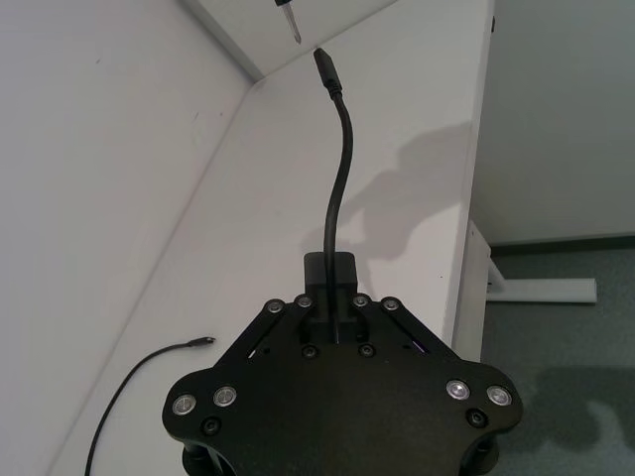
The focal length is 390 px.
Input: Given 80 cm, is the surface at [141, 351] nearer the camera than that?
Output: yes
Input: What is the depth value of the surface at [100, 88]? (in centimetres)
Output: 52.5 cm
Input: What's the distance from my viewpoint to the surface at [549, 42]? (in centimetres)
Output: 58.7 cm
